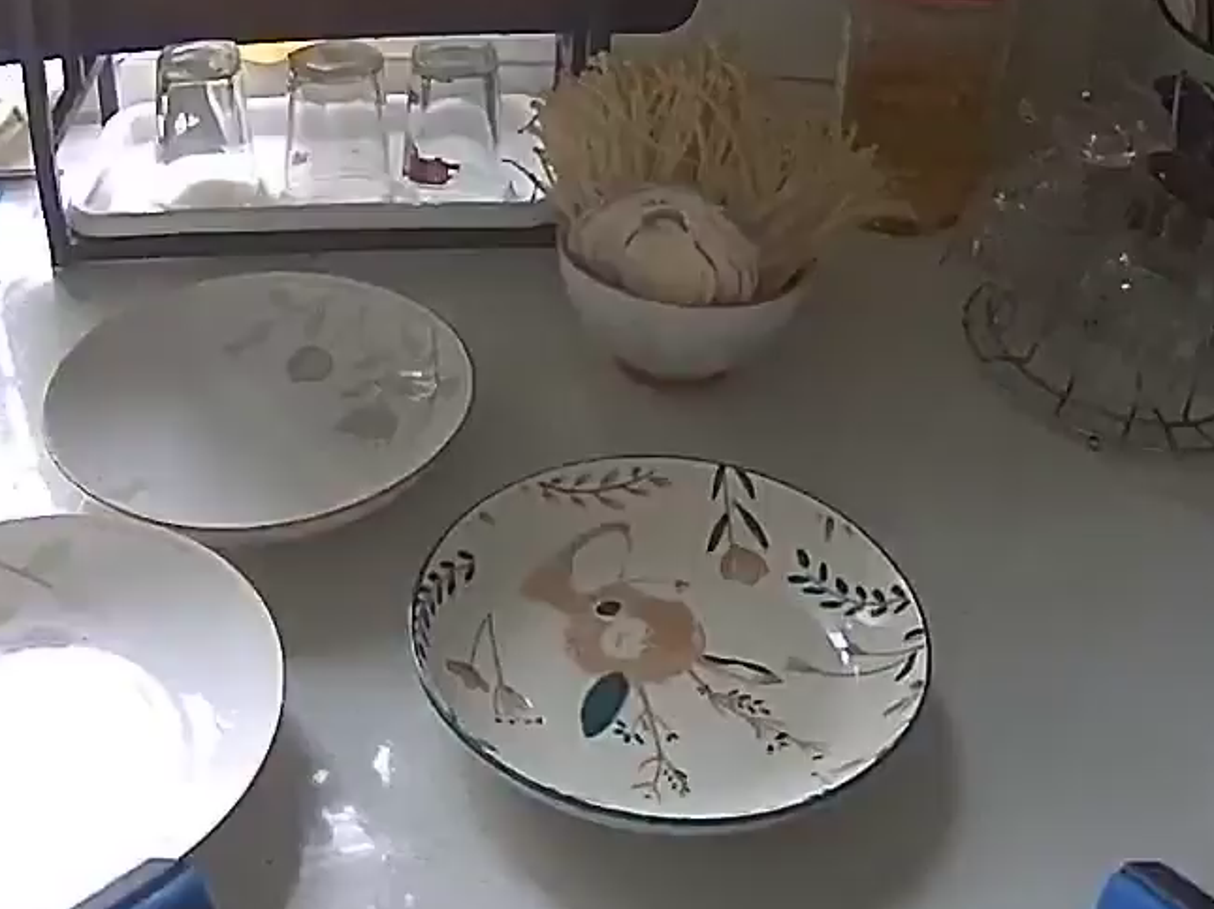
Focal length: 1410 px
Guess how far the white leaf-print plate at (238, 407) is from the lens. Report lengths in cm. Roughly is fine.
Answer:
The depth is 61 centimeters.
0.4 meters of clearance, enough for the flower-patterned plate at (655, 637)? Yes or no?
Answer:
yes
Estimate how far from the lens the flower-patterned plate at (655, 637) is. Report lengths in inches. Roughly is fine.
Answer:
21 inches, roughly.
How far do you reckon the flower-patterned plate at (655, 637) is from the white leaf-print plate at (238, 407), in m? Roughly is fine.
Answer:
About 0.23 meters, straight-line.
